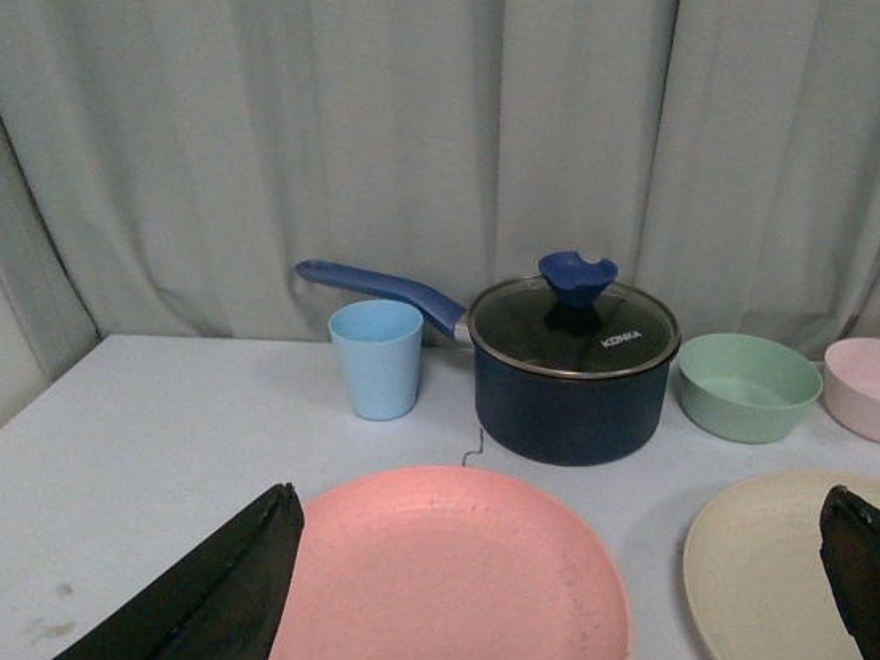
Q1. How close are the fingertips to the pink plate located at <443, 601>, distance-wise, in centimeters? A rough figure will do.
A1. approx. 32 cm

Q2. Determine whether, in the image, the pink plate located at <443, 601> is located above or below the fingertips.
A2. below

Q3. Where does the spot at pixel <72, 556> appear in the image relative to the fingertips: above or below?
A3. below

